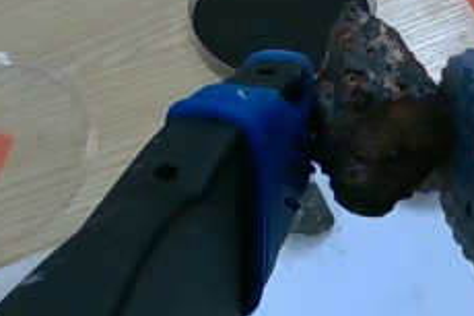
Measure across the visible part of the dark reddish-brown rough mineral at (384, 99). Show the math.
Physical size ≈ 2.3 cm
Edge pixels: (318, 133), (430, 77)
Apparent size = √((430 − 318)² + (133 − 77)²) = 125 px
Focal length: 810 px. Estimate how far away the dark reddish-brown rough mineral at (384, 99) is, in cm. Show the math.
Distance = focal length × physical size ÷ apparent size = 810 × 2.3 ÷ 125 = 14.9 cm
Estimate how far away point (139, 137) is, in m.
0.353
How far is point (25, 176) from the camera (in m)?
0.340
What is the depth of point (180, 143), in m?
0.112
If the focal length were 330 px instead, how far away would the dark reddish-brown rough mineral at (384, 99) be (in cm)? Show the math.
Distance = focal length × physical size ÷ apparent size = 330 × 2.3 ÷ 125 = 6.1 cm
